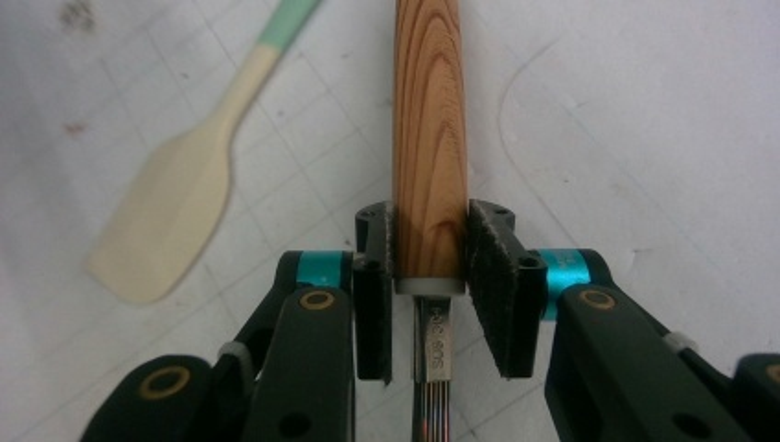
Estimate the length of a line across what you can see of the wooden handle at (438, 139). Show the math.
Actual span ≈ 1.6 cm
Edges: (394, 139), (464, 139)
Span in pixels = 464 − 394 = 70 px
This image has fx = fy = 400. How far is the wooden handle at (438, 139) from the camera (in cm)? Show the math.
Distance = focal length × actual span ÷ span in pixels = 400 × 1.6 ÷ 70 = 9.1 cm
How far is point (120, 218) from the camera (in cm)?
15.1
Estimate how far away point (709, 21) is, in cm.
12.1
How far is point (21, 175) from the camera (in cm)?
16.7
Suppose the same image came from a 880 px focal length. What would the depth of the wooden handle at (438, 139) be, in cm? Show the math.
Distance = focal length × actual span ÷ span in pixels = 880 × 1.6 ÷ 70 = 20.1 cm
